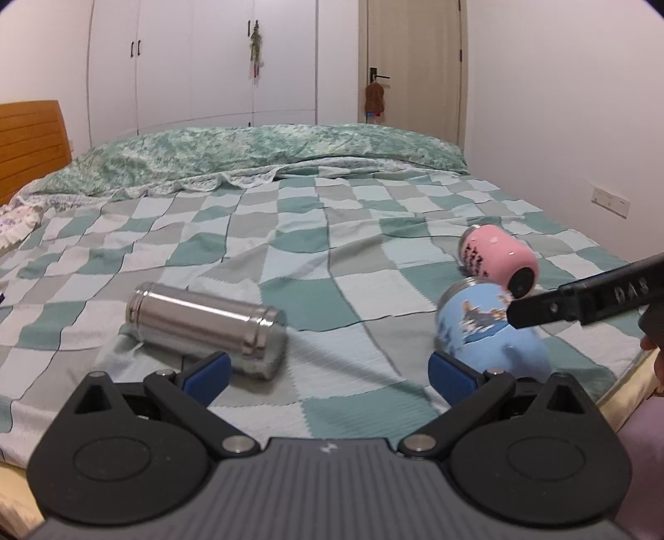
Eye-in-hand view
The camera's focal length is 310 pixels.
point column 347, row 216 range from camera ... 64.2cm
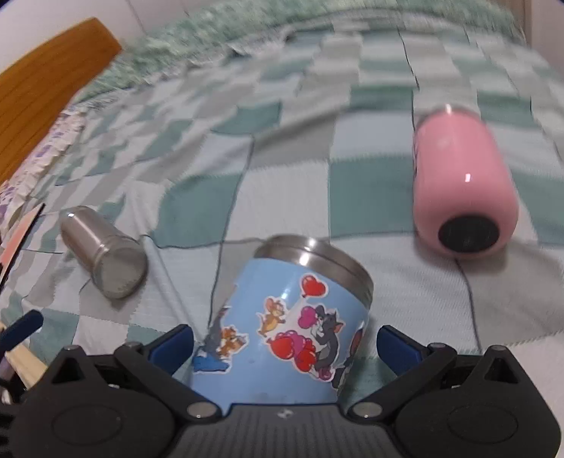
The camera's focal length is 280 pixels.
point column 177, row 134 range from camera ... 47.2cm
